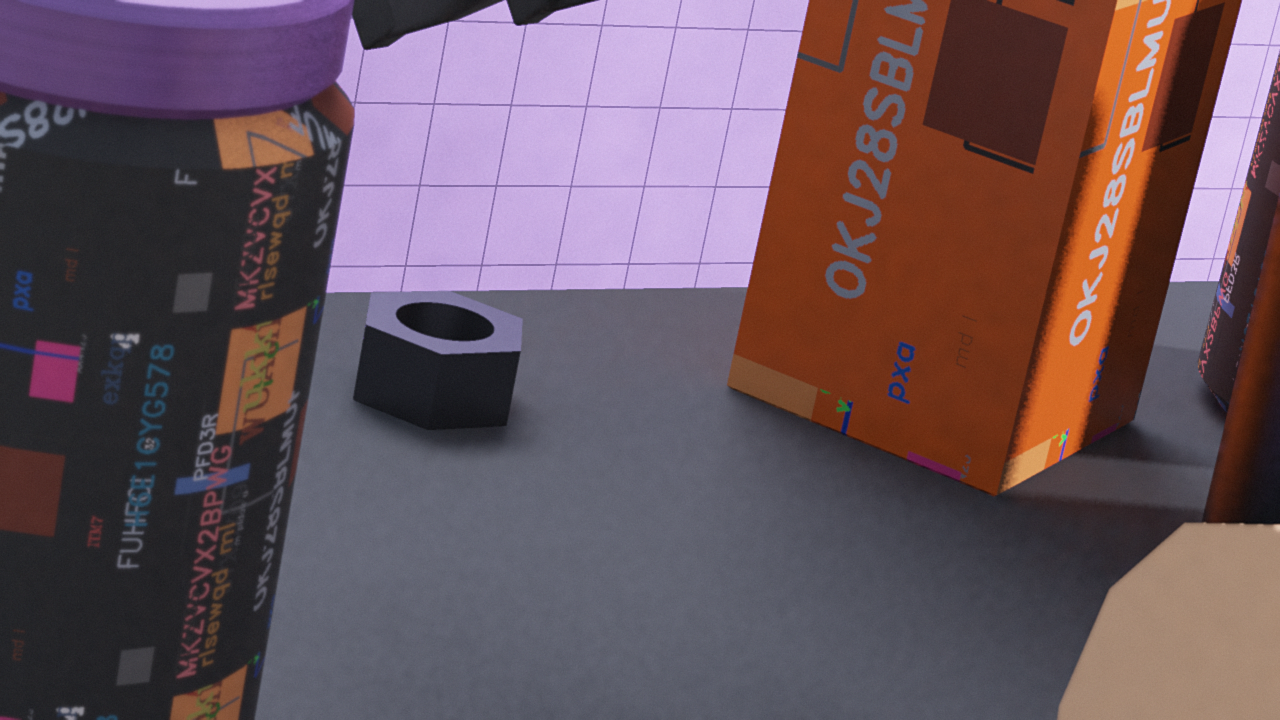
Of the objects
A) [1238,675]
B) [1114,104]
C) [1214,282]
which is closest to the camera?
[1238,675]

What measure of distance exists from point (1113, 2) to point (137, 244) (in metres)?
0.304

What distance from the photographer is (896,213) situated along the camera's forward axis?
0.749 metres

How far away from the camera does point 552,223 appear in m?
1.211

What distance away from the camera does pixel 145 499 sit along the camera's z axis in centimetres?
47.5

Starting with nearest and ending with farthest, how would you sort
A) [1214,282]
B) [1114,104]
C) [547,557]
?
1. [547,557]
2. [1114,104]
3. [1214,282]

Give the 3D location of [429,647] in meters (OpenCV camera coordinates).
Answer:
(-0.037, 0.051, 0.637)

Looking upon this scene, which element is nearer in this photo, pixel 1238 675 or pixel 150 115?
pixel 1238 675

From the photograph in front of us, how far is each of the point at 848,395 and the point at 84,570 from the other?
31.3 cm

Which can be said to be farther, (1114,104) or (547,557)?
(1114,104)

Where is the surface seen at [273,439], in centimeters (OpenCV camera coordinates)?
(-5.0, 1.1, 48.9)

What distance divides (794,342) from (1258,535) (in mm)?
436

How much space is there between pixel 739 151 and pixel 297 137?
2.527ft

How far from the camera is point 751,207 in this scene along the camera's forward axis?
4.097 feet

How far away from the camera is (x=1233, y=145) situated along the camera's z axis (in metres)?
1.345

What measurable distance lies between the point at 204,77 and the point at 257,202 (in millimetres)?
19

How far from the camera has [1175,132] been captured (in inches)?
30.18

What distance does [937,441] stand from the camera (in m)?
0.756

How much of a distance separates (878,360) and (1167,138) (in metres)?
0.078

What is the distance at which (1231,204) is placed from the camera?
1.356 meters

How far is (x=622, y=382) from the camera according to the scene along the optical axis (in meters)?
0.773

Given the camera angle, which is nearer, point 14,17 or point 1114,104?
point 14,17

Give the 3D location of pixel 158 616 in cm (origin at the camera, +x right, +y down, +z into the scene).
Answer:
(-6.5, 3.5, 48.4)
